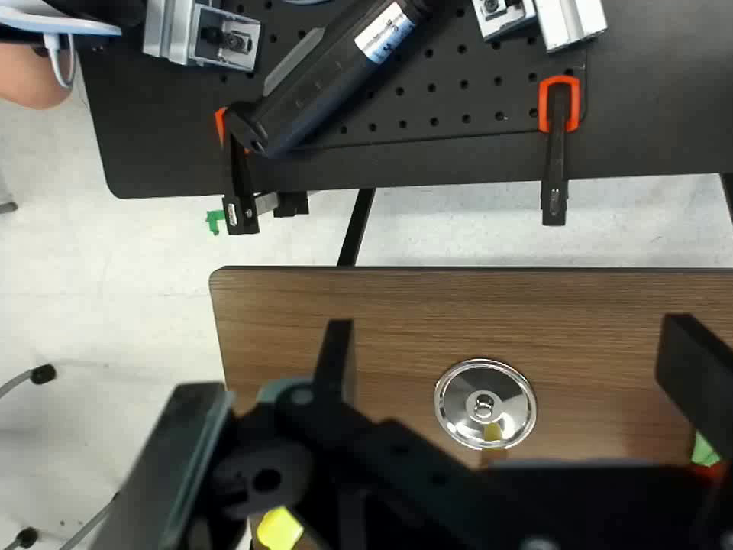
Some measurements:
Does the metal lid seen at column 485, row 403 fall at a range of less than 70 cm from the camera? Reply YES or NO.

YES

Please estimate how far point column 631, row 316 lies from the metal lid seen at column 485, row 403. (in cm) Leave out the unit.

16

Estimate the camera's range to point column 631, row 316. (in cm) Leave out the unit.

47

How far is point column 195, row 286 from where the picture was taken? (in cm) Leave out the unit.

150

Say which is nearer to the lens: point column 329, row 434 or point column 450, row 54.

point column 329, row 434

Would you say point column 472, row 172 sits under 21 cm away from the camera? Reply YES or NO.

NO

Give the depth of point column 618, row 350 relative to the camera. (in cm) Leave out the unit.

48

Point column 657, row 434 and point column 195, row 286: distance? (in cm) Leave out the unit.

124

